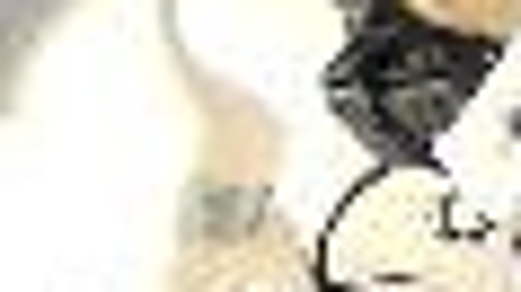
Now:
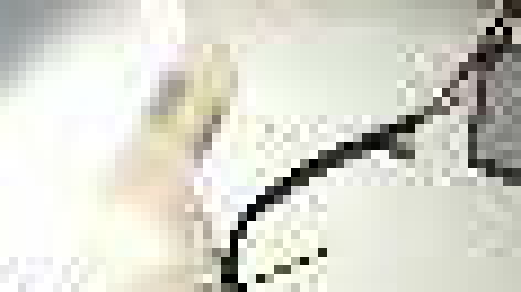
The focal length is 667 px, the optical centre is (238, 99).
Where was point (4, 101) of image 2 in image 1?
[76, 19]
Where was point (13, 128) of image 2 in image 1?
[84, 46]
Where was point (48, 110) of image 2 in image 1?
[120, 30]
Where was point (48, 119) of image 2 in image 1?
[120, 39]
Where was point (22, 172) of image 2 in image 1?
[91, 90]
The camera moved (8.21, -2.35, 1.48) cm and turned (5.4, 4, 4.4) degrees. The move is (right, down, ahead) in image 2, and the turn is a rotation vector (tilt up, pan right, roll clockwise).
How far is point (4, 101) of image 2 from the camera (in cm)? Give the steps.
Match in image 1: (76, 19)
Lens distortion: too large to triangulate
Estimated depth ≈ 247.1 cm
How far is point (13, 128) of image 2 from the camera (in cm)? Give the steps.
Match in image 1: (84, 46)
Lens distortion: too large to triangulate
Estimated depth ≈ 240.1 cm
